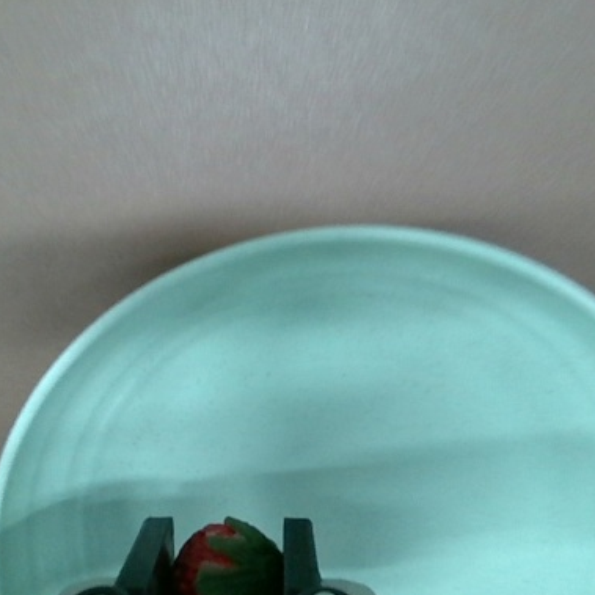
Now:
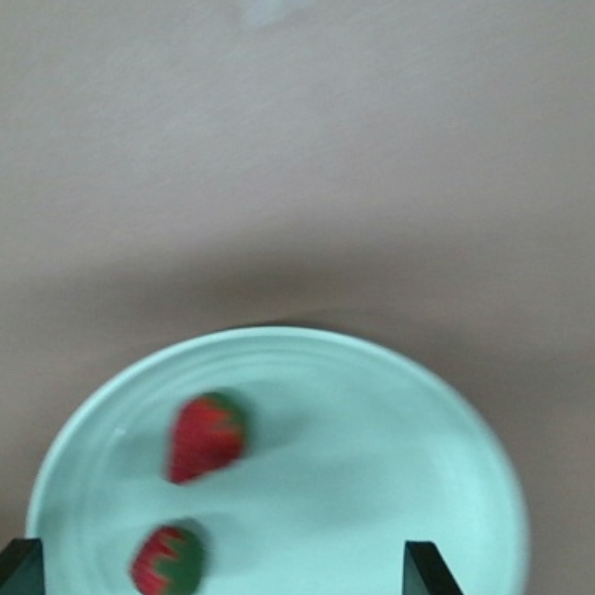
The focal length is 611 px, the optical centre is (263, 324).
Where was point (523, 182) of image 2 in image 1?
out of view
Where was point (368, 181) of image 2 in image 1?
[534, 32]
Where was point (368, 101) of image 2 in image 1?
out of view
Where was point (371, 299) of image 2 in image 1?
[515, 215]
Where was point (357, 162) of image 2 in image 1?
[521, 0]
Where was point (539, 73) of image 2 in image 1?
out of view
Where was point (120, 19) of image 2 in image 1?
out of view
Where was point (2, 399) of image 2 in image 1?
out of view
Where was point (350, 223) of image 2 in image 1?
[499, 97]
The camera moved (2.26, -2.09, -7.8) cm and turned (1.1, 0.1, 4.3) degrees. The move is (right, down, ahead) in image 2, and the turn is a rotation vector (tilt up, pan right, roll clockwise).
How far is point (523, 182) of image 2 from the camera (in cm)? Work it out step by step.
Same point in image 1: out of view, so can't triangulate
Depth by eye ~ 23.2 cm
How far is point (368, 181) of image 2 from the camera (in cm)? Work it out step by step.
Same point in image 1: (534, 32)
Lens distortion: small
Corrected for the turn = (534, 32) rotated by (-1.1, -0.1, -4.3) degrees = (508, 27)
Shift in y = 27 - 181 = -154 px
Pixels from centre = 27 - 324 = -297 px
Depth = (focal length * move down - pixels from centre * move ahead) / shift = (611 * (-2.09) - (-297) * (-7.8)) / (-154) = (-1276.99 - 2316.6) / (-154) = -3593.59 / (-154) = 23.3 cm
